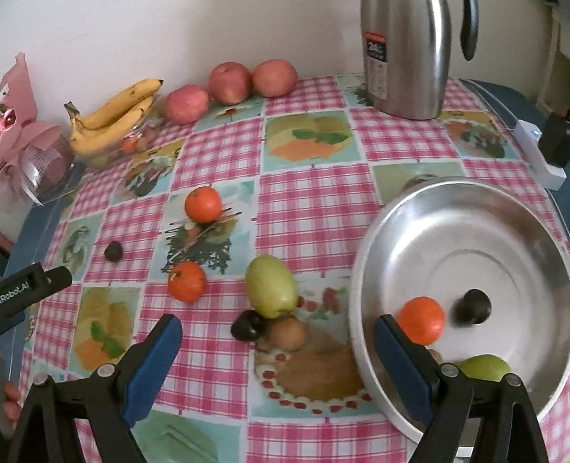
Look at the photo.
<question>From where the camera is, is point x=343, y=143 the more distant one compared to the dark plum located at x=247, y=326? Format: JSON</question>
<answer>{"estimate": true}</answer>
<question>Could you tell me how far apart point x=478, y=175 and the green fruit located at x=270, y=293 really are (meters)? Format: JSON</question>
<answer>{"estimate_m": 0.272}</answer>
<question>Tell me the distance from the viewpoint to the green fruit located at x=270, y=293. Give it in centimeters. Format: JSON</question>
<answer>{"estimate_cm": 18.0}</answer>
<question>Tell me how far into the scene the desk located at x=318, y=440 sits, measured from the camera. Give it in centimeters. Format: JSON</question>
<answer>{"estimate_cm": 14.2}</answer>
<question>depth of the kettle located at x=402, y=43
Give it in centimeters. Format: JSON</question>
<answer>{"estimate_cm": 22.5}</answer>
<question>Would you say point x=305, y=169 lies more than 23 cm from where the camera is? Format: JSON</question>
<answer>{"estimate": true}</answer>
